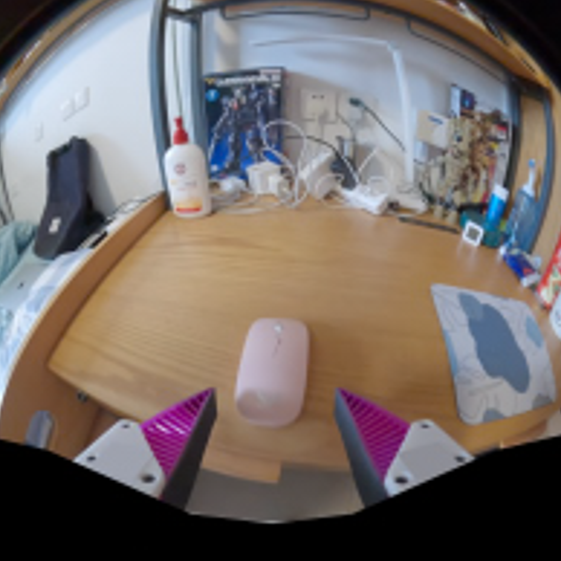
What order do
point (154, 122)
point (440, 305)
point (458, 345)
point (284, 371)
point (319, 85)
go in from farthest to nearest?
point (319, 85)
point (154, 122)
point (440, 305)
point (458, 345)
point (284, 371)

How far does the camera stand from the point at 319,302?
0.983 feet

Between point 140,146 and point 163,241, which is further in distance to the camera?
point 140,146

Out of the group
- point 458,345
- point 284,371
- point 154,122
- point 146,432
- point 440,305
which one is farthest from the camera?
point 154,122

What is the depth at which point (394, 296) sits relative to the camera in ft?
1.005

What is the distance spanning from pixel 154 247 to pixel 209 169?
298 millimetres

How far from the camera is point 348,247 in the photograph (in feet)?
1.278

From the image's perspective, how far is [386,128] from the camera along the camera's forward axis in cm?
50.7

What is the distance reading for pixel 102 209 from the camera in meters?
0.778

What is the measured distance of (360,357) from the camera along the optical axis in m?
0.241

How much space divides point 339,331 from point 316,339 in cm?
2.9

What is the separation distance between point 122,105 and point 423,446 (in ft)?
3.114

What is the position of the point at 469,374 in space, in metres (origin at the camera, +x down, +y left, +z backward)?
(0.102, -0.217, -0.210)

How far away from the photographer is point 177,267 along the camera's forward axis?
352mm

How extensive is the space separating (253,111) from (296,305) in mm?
458

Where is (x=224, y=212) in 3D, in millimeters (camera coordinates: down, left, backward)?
(-136, 111, -482)

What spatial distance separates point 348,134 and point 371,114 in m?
0.087

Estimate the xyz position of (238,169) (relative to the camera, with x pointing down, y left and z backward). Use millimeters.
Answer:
(-274, 100, -574)

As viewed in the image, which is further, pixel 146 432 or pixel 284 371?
pixel 284 371

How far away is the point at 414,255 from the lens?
1.241 ft

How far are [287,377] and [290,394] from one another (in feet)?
0.051

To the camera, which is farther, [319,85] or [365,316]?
[319,85]

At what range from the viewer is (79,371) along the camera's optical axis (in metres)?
0.213
